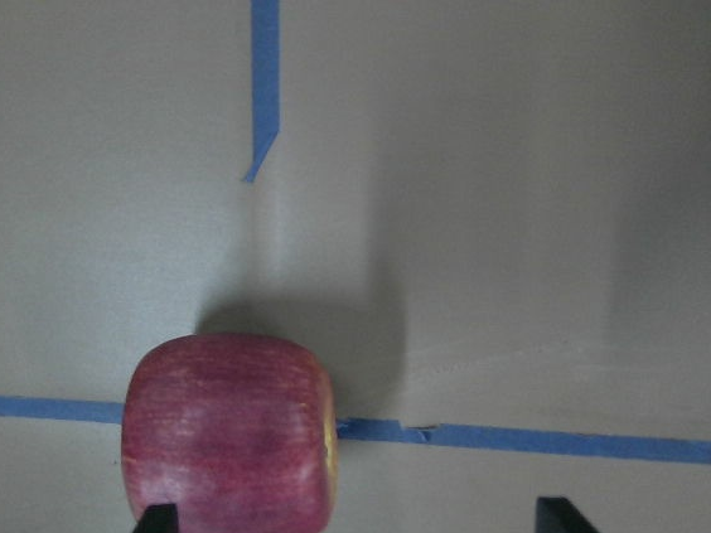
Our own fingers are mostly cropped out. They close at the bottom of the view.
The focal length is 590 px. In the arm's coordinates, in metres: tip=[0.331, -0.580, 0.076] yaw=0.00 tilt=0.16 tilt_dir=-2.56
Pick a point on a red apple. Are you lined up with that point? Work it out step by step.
Red apple: at (230, 421)
Where the gripper would land: (365, 406)
Gap right in the image ≈ -0.037 m
Gap up in the image ≈ 0.021 m (measured parallel to the ground, though from here the point appears below the landing spot)
Image right, in the arm's axes = (cos(yaw), sin(yaw)) = (cos(0.00), sin(0.00)) = (1.000, 0.000)
Image up, in the arm's axes = (-sin(yaw), cos(yaw)) = (0.000, 1.000)
Move = gap right × image right + gap up × image up = -0.037 × (1.000, 0.000) + 0.021 × (0.000, 1.000) = (-0.037, 0.021) m
New position = tip + move = (0.331, -0.580) + (-0.037, 0.021) = (0.294, -0.559) m
Distance to move = √((-0.037)² + 0.021²) = 0.043 m
Lined up (within 0.02 m)? 0.043 ≥ 0.02, so no
